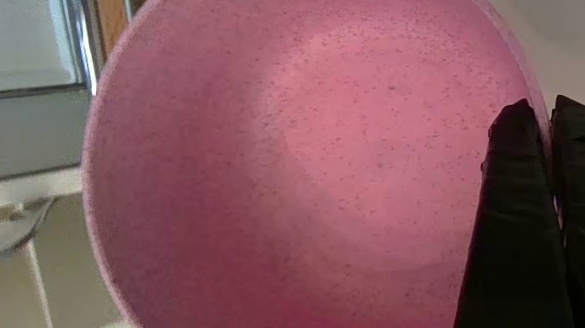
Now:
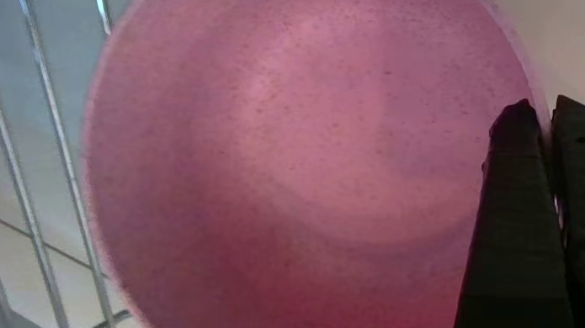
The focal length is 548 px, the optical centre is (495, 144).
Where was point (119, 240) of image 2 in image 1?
moved
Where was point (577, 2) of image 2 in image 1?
out of view
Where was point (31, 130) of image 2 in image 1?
hidden
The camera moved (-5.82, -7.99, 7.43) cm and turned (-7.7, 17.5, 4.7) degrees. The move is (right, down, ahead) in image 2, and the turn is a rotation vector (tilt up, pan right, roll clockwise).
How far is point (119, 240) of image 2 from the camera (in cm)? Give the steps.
Match in image 1: it moved, so can't triangulate
Depth ~ 15.6 cm
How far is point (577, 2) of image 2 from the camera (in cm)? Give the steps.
Match in image 1: out of view, so can't triangulate
Depth ~ 19.8 cm
